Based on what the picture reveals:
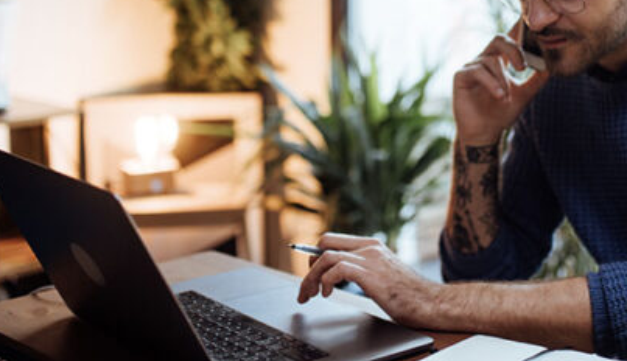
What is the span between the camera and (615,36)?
160 centimetres

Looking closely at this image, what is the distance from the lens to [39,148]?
11.2 ft

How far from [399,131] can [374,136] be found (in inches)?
3.9

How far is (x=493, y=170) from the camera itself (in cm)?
184

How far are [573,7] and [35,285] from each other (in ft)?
7.60

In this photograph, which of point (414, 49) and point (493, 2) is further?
point (414, 49)

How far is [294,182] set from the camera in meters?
3.46

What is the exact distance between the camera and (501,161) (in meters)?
2.00

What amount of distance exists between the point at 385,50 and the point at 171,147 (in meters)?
0.83

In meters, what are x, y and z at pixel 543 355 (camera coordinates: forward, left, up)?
(1.25, -0.28, -0.21)

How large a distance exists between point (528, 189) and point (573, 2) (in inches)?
16.5

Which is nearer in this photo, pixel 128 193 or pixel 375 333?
pixel 375 333

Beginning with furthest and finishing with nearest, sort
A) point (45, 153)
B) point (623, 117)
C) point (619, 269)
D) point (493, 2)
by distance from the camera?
1. point (45, 153)
2. point (493, 2)
3. point (623, 117)
4. point (619, 269)

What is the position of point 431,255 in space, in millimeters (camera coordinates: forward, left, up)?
(3873, -442, -282)

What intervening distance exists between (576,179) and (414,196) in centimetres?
159

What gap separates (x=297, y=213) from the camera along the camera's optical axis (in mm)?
3834

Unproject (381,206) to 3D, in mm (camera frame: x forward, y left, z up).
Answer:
(3293, -217, -81)

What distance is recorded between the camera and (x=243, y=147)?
148 inches

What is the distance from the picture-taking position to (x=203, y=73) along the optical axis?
390 centimetres

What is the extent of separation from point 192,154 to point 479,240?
2.24 meters

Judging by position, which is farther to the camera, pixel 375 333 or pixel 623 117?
pixel 623 117

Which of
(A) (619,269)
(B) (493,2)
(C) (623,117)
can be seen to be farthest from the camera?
(B) (493,2)

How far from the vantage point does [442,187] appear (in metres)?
3.37
